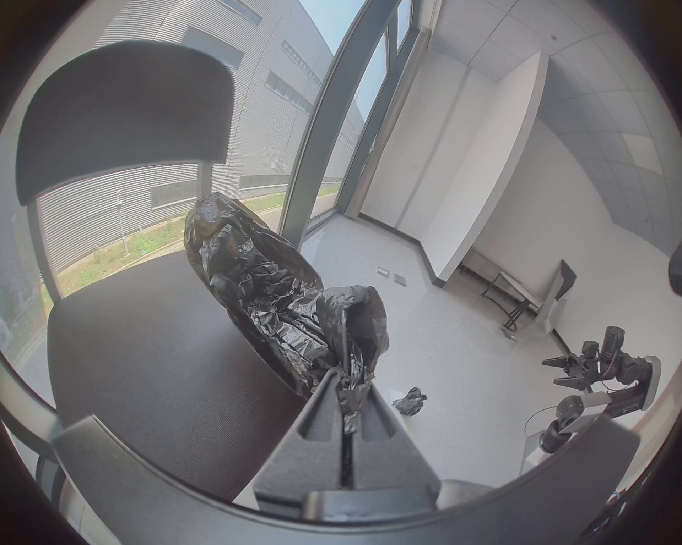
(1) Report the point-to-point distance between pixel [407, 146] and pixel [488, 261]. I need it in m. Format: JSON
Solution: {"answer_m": 2.09}
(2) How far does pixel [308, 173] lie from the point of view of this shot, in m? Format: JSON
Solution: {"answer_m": 1.02}
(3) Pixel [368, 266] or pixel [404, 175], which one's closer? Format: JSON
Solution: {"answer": "pixel [368, 266]"}
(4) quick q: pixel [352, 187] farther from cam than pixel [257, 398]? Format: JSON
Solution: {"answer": true}
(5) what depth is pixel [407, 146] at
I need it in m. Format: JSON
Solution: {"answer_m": 2.16}
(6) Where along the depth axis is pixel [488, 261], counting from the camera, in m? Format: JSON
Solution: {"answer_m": 2.35}
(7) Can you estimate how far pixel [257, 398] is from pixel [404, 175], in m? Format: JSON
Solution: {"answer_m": 2.88}
